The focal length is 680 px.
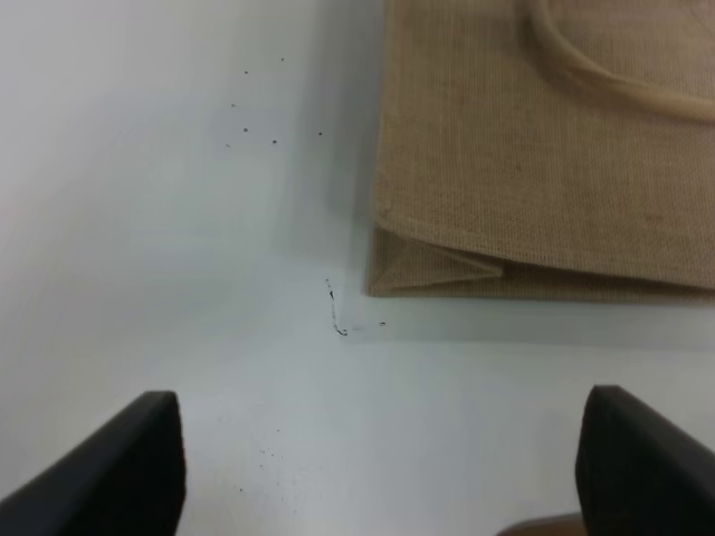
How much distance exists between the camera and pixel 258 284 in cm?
30.6

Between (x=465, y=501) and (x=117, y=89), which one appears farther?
(x=117, y=89)

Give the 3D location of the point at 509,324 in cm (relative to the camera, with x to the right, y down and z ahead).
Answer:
(6.6, 2.3, 30.4)

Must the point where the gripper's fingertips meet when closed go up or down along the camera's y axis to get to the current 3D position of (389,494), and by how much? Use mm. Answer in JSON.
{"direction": "down", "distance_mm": 55}

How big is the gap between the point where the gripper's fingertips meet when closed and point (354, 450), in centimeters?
15.2

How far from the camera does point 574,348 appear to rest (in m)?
0.30

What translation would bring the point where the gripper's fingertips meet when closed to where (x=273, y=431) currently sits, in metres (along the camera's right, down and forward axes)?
(-0.040, 0.034, 0.148)

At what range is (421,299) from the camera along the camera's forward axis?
1.008ft

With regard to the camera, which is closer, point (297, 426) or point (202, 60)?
point (297, 426)

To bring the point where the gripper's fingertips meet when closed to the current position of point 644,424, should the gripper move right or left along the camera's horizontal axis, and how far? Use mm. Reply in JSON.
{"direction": "right", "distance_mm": 39}

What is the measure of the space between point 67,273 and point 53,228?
2.6 cm

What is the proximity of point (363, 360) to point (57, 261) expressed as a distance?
144 millimetres

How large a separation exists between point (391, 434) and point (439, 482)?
26 millimetres

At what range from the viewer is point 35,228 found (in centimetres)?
31.4

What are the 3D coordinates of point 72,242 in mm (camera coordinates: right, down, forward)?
(-133, -13, 311)

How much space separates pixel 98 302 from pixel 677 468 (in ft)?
0.85

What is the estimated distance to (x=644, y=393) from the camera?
0.29 metres

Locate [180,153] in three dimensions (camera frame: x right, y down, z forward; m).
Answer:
(-0.092, -0.060, 0.343)

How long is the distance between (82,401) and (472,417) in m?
0.16

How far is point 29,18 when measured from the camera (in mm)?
385

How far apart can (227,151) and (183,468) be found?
0.796 ft

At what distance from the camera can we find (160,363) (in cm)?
28.4

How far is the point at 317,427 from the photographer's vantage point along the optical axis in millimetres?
274

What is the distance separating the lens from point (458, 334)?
0.983 ft

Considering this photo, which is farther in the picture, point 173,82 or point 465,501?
point 173,82
